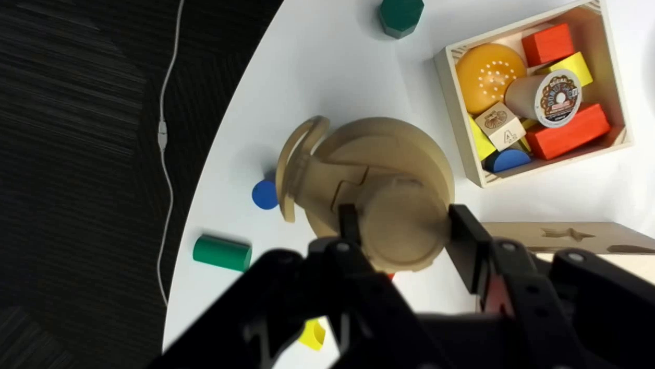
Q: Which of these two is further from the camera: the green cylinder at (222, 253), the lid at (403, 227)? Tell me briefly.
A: The farther one is the green cylinder.
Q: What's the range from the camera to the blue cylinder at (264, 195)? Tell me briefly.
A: 36.6 centimetres, roughly.
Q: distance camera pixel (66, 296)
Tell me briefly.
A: 123.0 centimetres or so.
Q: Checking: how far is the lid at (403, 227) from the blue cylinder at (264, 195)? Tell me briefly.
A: Just about 22.7 centimetres.
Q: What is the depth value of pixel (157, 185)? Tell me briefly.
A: It's 112.8 centimetres away.
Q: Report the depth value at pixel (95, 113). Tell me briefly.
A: Estimated at 109.5 centimetres.
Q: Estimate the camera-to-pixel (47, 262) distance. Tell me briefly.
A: About 120.9 centimetres.
